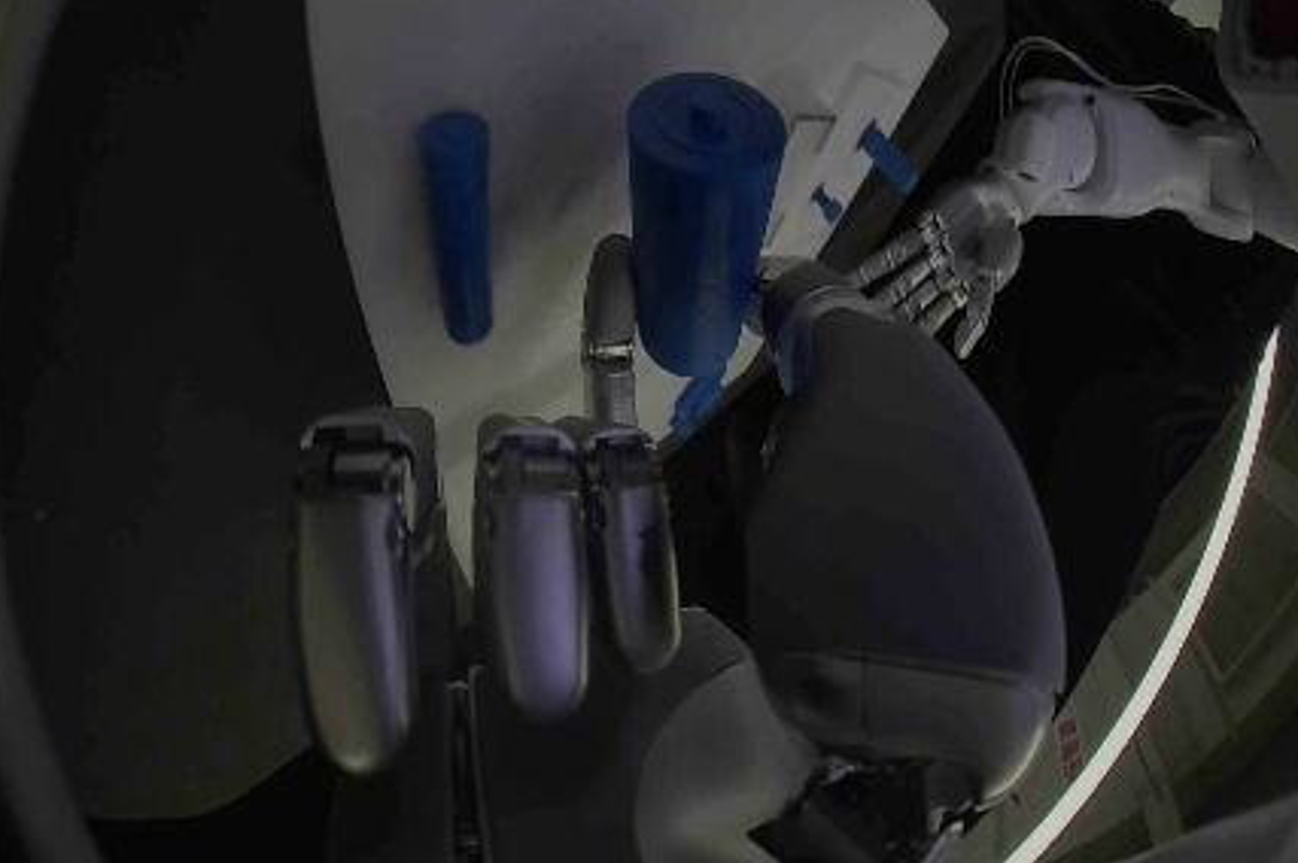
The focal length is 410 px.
The actual length of the thinner blue peg at (457, 223) is close to 4.9 cm.
The distance from the camera to the thinner blue peg at (457, 223) is 7.6 cm.
